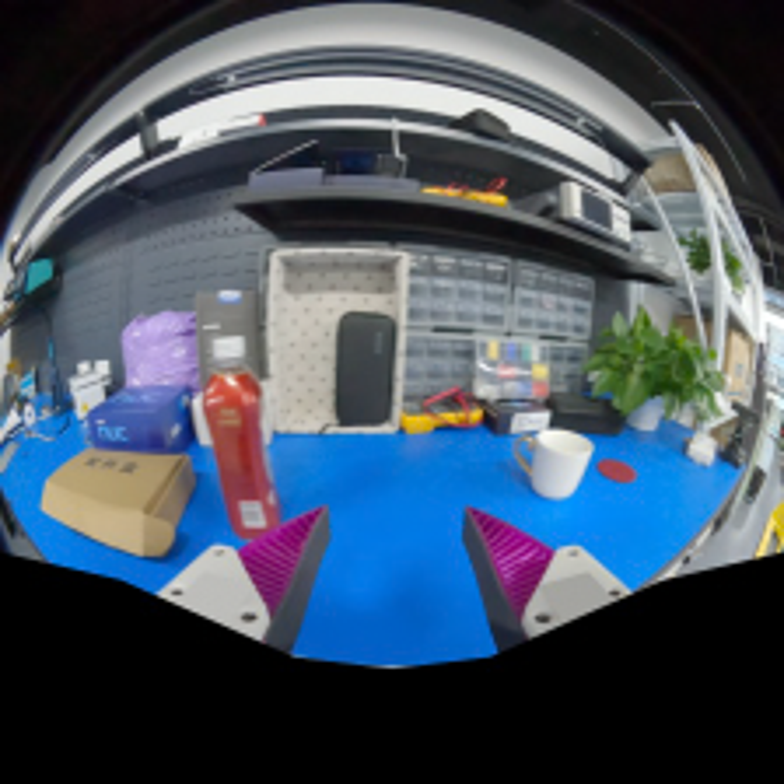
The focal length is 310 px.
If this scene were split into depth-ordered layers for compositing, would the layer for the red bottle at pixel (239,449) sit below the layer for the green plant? no
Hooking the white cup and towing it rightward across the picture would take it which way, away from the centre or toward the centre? away from the centre
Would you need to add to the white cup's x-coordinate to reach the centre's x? no
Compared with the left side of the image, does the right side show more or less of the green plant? more
